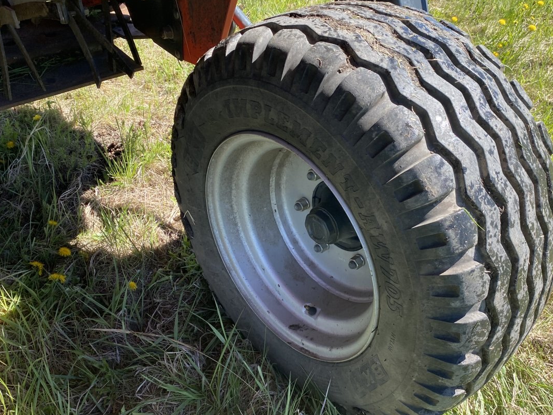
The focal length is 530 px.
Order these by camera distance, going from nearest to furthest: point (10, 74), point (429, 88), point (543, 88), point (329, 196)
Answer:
1. point (429, 88)
2. point (329, 196)
3. point (10, 74)
4. point (543, 88)

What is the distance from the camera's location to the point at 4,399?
1.80m

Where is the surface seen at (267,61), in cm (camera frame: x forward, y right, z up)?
(142, -2, 39)

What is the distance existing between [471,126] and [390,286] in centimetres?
44

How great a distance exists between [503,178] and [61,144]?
232 cm

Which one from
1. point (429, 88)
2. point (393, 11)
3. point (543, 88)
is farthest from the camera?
point (543, 88)

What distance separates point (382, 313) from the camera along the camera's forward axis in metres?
1.41

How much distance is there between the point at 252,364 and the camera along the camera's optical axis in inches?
75.8

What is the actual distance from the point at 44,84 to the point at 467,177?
1.74 metres

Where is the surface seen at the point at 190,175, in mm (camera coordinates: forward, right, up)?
(1900, -304, 113)

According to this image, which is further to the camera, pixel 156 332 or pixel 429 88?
pixel 156 332

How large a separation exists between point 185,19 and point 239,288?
3.60ft

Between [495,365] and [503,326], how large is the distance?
14cm

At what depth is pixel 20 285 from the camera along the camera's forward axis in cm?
211

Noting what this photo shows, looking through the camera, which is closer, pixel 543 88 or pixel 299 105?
pixel 299 105

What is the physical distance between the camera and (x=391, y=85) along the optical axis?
1.28m

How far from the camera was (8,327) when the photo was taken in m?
1.99

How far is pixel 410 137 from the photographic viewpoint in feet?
4.00

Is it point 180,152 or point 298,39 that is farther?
point 180,152

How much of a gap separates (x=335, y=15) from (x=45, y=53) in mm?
1448

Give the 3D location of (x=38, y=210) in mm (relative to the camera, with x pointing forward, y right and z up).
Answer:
(2573, -1132, -15)

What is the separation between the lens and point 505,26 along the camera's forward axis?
4324mm

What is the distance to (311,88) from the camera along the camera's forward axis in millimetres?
1331
